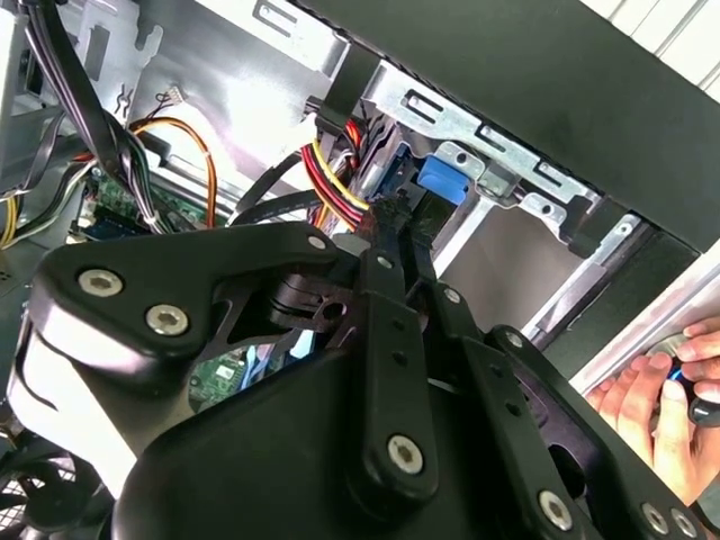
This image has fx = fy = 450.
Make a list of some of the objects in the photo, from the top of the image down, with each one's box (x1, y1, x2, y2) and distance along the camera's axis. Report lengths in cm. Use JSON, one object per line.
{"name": "black cable bundle", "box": [18, 0, 173, 234], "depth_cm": 21.0}
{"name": "black cable bundle", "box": [20, 112, 65, 192], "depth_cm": 22.1}
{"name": "multicolored power cable", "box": [302, 120, 369, 231], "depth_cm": 16.1}
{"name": "black cable bundle", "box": [235, 153, 300, 216], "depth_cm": 25.2}
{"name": "blue plastic latch", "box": [417, 156, 469, 206], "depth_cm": 14.7}
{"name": "black cable bundle", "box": [16, 164, 82, 236], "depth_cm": 30.7}
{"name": "green circuit board", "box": [97, 180, 206, 225], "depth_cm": 30.6}
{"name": "green circuit board", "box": [189, 350, 246, 411], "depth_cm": 38.6}
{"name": "black computer fan", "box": [0, 438, 112, 540], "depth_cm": 32.6}

